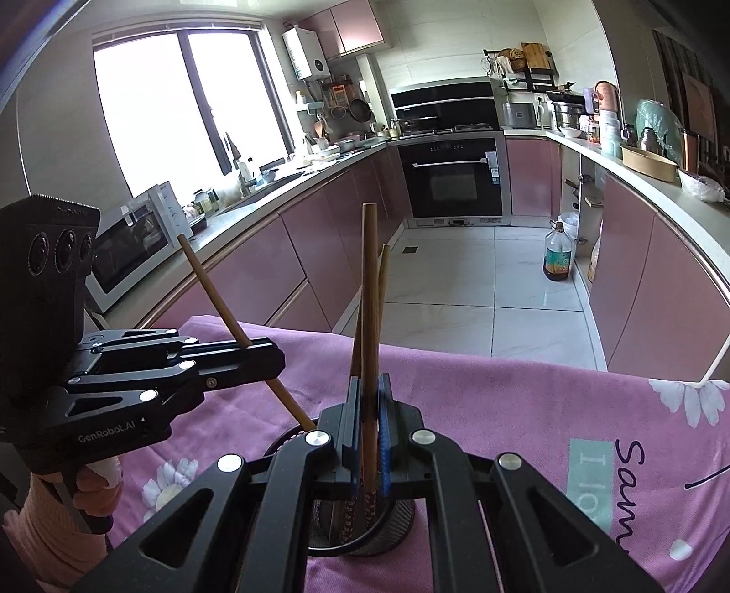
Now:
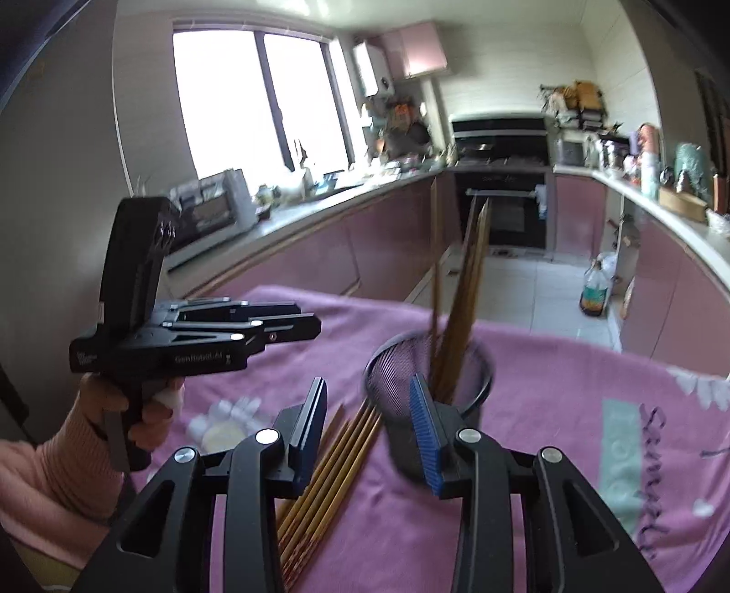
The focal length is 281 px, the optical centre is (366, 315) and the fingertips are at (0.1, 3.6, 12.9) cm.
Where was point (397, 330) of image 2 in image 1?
[324, 364]
